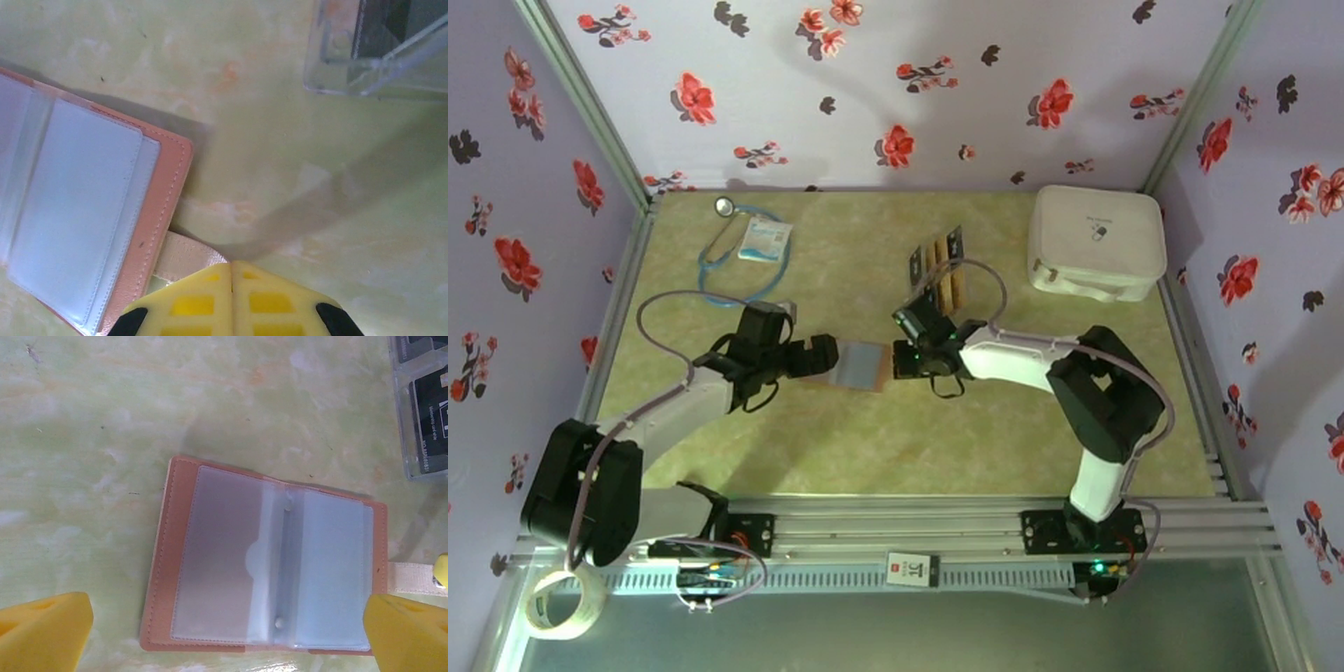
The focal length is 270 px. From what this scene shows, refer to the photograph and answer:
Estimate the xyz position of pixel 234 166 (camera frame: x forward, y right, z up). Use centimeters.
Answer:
(11.6, 0.3, 0.1)

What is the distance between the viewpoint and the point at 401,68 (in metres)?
0.097

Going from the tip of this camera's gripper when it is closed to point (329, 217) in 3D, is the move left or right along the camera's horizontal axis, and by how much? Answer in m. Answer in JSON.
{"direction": "right", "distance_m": 0.038}

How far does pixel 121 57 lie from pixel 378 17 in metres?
0.112

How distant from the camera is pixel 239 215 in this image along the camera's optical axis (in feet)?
0.377

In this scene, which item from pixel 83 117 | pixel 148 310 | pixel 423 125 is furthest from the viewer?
pixel 83 117

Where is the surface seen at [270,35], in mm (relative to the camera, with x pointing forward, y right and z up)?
(111, 19, 54)

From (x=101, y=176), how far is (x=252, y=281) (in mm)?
87

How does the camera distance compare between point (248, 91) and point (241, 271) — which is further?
point (248, 91)

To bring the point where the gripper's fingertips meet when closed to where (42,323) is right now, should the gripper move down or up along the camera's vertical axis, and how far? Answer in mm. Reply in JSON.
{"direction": "down", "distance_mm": 48}

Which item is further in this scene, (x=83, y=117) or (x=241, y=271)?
(x=83, y=117)

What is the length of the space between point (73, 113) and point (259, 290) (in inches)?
4.64

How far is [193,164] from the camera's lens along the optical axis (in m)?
0.121

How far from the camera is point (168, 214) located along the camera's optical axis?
0.398 ft

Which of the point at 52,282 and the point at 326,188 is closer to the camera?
the point at 326,188

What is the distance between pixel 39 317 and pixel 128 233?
0.270 feet

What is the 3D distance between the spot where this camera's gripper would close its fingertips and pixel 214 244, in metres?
0.027

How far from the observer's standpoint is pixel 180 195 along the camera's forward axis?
0.123 metres

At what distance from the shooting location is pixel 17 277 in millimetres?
140

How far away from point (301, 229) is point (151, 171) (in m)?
0.068

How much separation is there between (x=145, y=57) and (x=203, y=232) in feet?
0.281

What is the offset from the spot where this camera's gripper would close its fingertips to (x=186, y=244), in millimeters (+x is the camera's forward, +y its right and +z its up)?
(29, -19, 2)

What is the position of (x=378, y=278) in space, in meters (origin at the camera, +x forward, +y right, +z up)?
(0.099, 0.056, -0.041)

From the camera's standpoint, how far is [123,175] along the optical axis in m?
0.123

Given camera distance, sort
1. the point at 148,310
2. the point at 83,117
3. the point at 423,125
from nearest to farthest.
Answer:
the point at 148,310 → the point at 423,125 → the point at 83,117

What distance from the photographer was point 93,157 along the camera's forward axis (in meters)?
0.127

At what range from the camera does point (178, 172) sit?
4.72 inches
